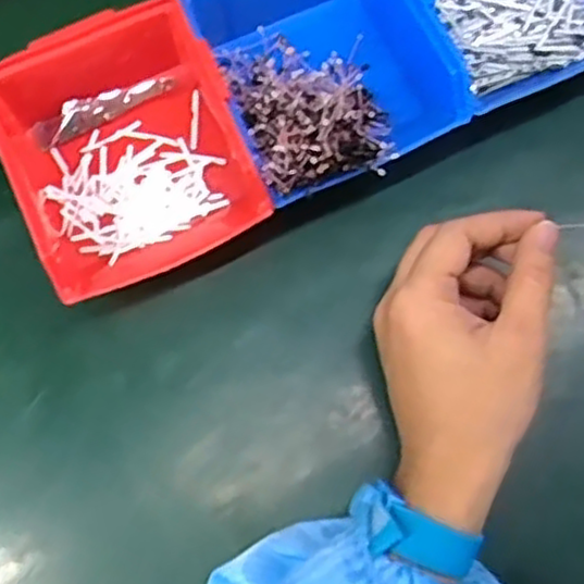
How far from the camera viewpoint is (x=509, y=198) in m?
0.447

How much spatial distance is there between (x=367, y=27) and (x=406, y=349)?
21.5 centimetres

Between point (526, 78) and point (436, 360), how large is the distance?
190mm

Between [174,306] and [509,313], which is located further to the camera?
[174,306]

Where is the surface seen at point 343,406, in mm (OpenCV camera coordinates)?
(28, 63, 439)

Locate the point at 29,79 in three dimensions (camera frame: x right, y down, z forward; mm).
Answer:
(-161, -130, 466)

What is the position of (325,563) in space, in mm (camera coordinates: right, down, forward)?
(15, 118, 351)

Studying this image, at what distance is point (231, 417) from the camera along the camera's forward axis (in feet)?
1.482

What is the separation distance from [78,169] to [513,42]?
0.871 feet

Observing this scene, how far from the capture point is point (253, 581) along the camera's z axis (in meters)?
0.354

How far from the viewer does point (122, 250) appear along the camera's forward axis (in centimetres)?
43.4

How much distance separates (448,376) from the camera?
1.152 ft

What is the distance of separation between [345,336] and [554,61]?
0.199 metres

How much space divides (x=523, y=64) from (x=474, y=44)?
31 mm

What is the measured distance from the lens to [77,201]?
44.8 cm

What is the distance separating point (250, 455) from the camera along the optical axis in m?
0.447

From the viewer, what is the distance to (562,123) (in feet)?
1.442

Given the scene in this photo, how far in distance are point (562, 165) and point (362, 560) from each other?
9.74 inches

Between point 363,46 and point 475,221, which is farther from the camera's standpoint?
point 363,46

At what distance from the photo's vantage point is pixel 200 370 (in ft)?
1.490
